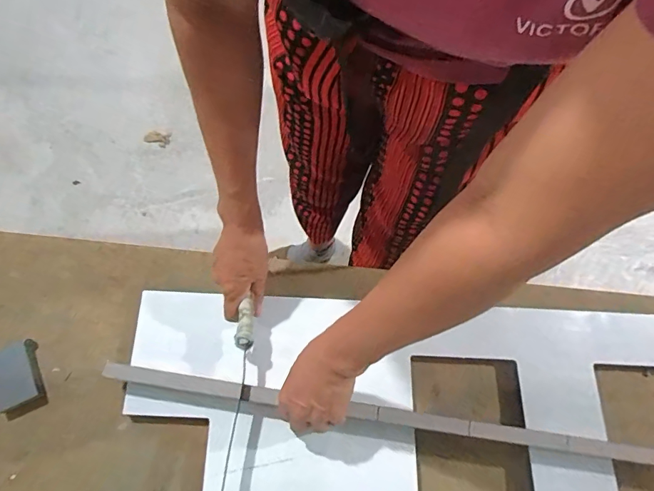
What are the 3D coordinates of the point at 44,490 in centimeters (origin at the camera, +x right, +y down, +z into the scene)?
(-31.4, 27.3, 45.5)

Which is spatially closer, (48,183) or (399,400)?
(399,400)

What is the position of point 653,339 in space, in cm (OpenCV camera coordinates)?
(42.4, 12.3, 60.0)

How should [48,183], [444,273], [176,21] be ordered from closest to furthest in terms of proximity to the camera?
1. [444,273]
2. [176,21]
3. [48,183]

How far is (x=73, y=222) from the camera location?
1.151 metres

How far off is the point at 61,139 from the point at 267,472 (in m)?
1.253

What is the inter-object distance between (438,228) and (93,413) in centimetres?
45.8

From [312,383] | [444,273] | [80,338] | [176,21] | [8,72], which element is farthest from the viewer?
[8,72]

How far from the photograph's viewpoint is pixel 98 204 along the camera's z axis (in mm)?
1188

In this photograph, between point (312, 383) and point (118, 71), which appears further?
point (118, 71)

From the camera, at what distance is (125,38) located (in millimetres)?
1420

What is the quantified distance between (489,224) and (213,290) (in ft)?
1.280

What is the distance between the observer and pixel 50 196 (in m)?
1.191

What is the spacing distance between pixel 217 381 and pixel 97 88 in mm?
1249

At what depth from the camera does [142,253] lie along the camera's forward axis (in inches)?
21.94

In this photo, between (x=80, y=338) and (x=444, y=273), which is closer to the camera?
(x=444, y=273)

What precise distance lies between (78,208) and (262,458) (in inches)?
39.52

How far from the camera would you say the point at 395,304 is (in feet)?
1.041

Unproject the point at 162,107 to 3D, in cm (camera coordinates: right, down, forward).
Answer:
(-51.3, -42.8, 130.2)

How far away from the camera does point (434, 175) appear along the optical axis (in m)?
0.523

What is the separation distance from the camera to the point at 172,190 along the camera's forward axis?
123.3 centimetres

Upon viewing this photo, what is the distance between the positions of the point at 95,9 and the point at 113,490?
1.661 m

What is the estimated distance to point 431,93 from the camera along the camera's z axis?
1.206ft
